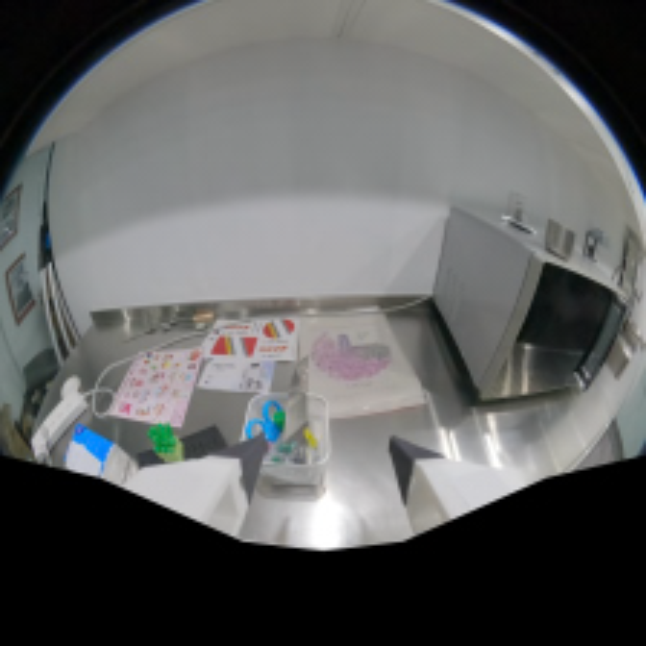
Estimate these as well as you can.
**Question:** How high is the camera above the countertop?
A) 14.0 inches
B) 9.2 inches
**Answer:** A

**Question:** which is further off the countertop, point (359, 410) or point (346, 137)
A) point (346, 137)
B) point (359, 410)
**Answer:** A

